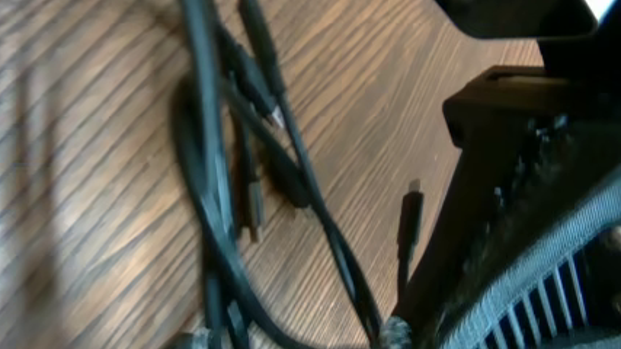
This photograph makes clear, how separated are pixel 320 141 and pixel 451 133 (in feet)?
0.385

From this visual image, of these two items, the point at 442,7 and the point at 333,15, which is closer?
the point at 442,7

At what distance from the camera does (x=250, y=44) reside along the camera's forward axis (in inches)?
9.31

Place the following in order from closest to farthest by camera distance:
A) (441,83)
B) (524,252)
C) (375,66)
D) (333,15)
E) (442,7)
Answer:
(524,252), (442,7), (333,15), (375,66), (441,83)

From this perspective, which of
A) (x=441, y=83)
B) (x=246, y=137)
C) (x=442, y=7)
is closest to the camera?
(x=442, y=7)

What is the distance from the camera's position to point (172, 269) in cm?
19.3

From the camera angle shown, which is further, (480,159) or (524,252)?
(480,159)

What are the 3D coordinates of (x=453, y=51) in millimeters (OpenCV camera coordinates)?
(121, -104, 409)

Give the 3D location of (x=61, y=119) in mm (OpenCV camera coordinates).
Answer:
(-90, -20, 168)

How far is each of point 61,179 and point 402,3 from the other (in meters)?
0.275

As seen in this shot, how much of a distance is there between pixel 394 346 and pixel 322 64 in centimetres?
21.6

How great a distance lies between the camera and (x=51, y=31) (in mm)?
169

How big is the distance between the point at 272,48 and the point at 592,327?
0.186m

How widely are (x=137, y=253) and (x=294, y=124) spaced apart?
10.8cm

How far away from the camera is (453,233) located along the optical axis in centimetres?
12.2

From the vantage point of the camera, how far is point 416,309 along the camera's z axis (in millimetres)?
115

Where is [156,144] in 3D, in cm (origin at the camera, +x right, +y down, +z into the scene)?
(-6.4, -1.2, 19.5)

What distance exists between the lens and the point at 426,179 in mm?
354

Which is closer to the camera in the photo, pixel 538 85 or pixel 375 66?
pixel 538 85

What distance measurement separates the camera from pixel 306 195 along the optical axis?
254mm

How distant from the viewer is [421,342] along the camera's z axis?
107mm

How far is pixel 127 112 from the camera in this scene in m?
0.187
